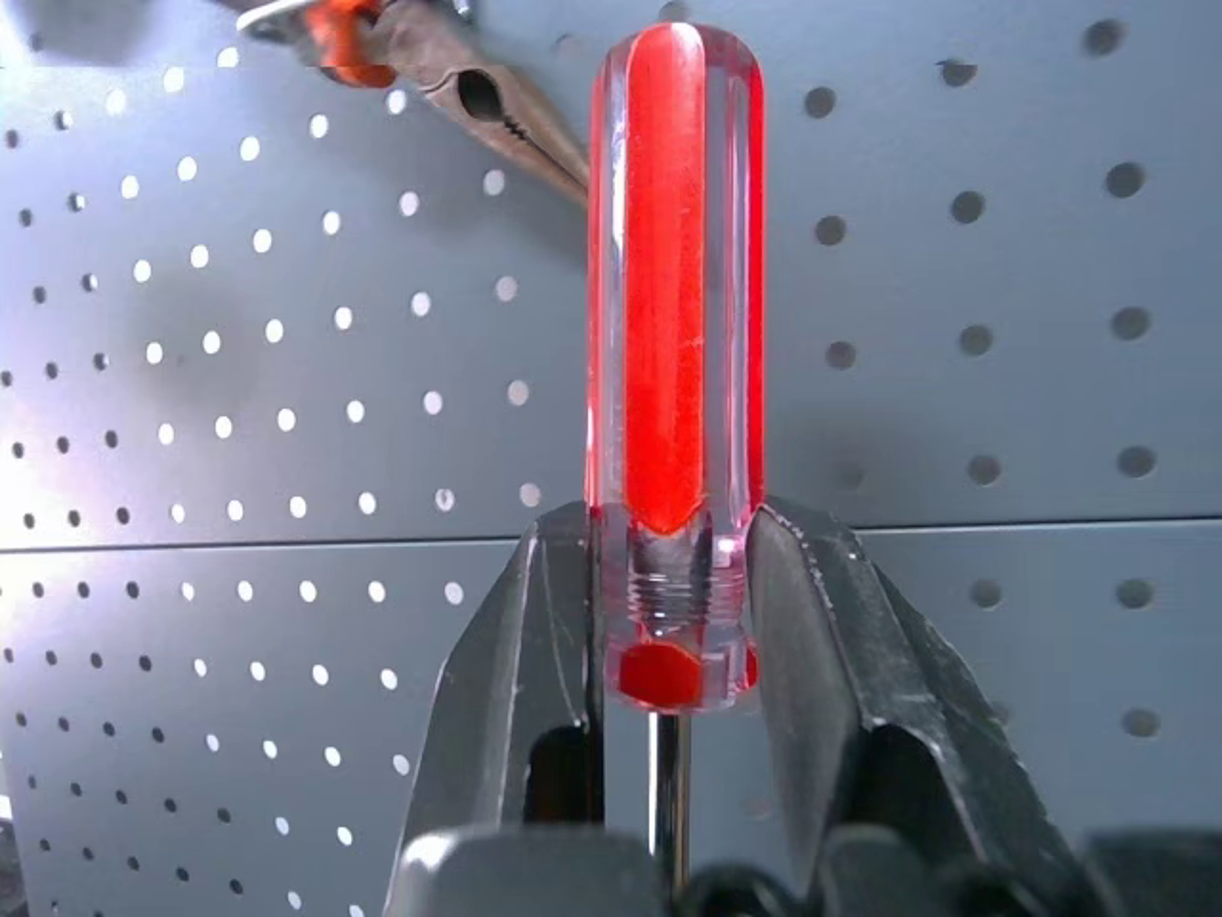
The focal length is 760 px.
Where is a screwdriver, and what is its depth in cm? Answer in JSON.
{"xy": [676, 132], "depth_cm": 10.2}
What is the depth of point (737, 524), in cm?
10.0
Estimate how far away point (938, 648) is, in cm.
7.0
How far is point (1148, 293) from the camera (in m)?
0.154
